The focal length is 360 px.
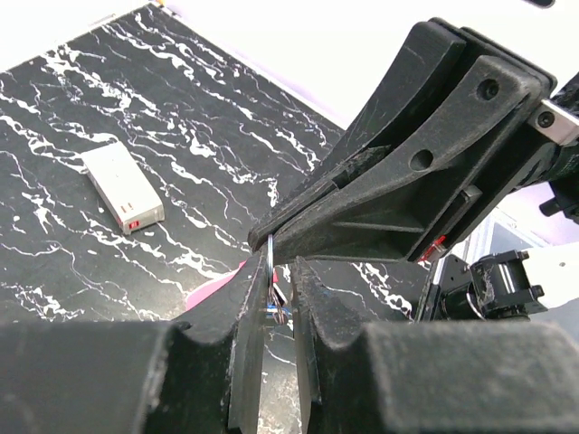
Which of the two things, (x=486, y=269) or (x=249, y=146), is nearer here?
(x=486, y=269)

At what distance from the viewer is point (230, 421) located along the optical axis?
0.224ft

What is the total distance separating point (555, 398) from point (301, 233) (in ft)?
0.413

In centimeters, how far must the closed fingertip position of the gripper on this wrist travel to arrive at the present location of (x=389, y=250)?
6.9

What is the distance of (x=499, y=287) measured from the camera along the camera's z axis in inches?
17.01

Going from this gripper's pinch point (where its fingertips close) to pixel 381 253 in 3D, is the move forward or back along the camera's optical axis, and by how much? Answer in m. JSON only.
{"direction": "forward", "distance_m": 0.035}

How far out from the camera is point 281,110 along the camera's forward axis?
0.658 m

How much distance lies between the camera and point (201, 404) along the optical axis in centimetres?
5.0

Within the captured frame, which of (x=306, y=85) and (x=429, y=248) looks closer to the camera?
(x=429, y=248)

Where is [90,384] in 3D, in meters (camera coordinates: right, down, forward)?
(-0.017, 0.015, 0.031)

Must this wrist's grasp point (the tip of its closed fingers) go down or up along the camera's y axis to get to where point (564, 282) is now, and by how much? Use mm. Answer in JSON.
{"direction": "down", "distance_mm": 52}

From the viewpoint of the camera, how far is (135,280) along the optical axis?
0.421 m

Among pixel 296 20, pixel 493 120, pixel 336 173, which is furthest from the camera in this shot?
pixel 296 20

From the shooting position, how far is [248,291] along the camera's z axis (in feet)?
0.334

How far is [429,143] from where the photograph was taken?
0.140 metres

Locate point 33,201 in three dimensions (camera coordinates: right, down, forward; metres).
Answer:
(-0.305, -0.022, 0.430)

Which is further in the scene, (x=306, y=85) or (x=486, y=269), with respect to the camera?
(x=306, y=85)

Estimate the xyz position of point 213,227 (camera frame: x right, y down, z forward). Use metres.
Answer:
(-0.096, 0.011, 0.490)

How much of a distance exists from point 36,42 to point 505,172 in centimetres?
68.2

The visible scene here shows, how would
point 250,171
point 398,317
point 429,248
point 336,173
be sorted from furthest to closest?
point 250,171 > point 398,317 > point 429,248 > point 336,173

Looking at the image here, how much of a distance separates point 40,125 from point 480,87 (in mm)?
546

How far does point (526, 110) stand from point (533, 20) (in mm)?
506

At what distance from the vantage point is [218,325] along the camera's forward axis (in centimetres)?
7.7

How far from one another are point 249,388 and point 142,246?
1.323 feet

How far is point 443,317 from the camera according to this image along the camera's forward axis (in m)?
0.524

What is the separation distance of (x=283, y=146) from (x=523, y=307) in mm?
417

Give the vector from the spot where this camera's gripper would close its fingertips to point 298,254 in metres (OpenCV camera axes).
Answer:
(0.009, -0.003, 0.015)
